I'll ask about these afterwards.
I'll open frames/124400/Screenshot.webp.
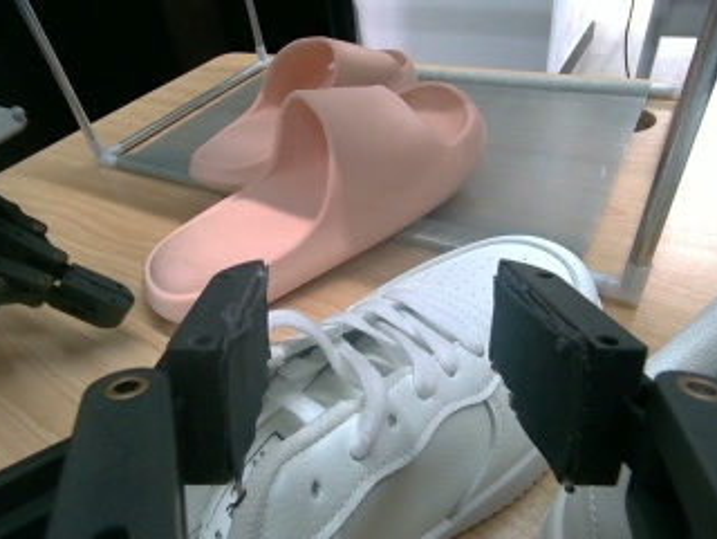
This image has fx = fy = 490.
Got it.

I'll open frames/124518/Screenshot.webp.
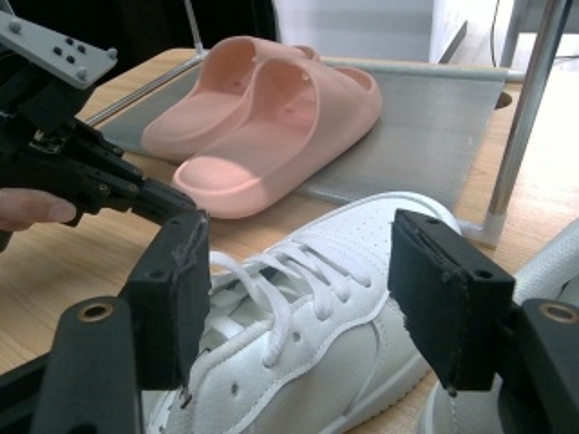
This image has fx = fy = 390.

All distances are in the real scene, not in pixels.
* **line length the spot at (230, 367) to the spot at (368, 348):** 6.7 centimeters
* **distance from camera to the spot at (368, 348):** 16.1 centimeters
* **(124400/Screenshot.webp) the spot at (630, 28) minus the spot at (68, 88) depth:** 158.4 centimeters
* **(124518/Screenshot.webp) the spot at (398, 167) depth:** 34.6 centimeters
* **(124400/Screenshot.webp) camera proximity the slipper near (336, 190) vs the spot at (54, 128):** the slipper near (336, 190)
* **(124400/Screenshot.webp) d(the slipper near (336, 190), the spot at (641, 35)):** 232.7 centimeters
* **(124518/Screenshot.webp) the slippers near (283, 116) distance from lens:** 37.9 centimeters
